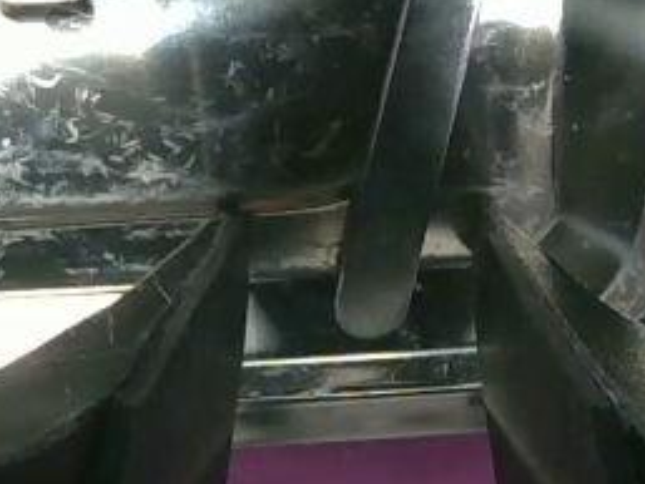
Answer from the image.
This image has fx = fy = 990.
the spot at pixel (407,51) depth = 134mm.
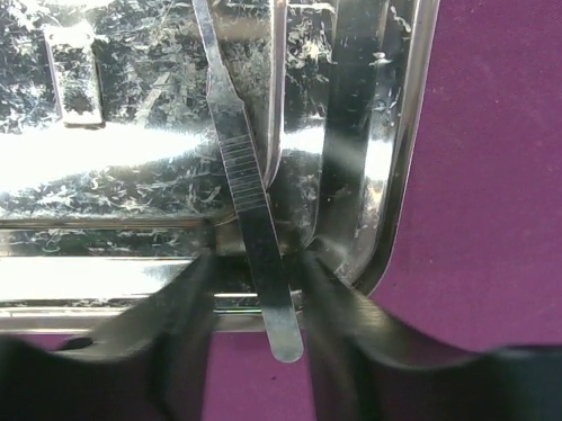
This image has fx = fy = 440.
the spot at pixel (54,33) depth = 113mm.
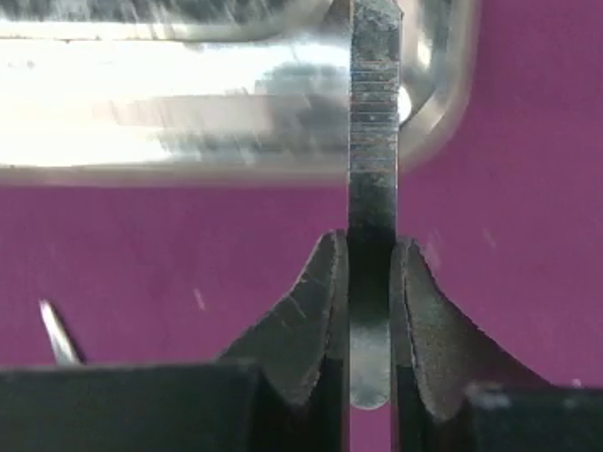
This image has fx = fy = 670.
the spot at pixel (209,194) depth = 210mm.
